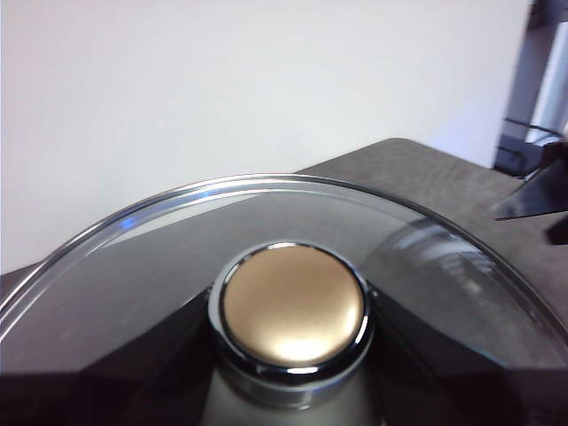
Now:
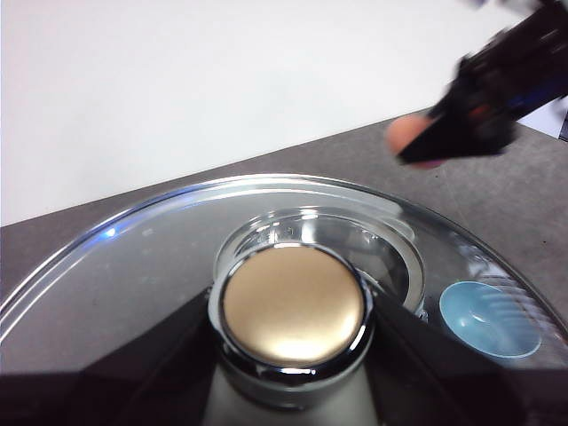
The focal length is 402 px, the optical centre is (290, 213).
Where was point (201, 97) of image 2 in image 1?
[126, 155]
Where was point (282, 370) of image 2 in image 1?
moved
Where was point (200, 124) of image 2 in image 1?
[126, 185]
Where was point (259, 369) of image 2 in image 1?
moved
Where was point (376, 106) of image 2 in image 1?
[318, 153]
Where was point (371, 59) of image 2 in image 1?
[309, 106]
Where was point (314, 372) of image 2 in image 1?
moved
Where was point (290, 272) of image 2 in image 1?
moved
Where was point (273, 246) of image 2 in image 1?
moved
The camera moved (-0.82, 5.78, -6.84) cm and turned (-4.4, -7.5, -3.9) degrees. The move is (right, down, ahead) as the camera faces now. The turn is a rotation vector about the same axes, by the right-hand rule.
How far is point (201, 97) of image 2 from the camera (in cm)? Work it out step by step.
Match in image 1: (126, 155)
Lens distortion: small
Without the rotation = (126, 155) rotated by (4.4, 7.5, 3.9) degrees = (188, 117)
Disparity in y = 117 − 97 = 20 px
Pixels from centre = 117 − 213 = -96 px
Depth = (focal length × move down − pixels from centre × move ahead) / disparity = (402 × 5.78 − (-96) × (-6.84)) / 20 = (2323.56 − 656.64) / 20 = 1666.92 / 20 = 83.3 cm
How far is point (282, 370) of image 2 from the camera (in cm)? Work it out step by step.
Match in image 1: it moved, so can't triangulate
Depth by eye ≈ 8.6 cm
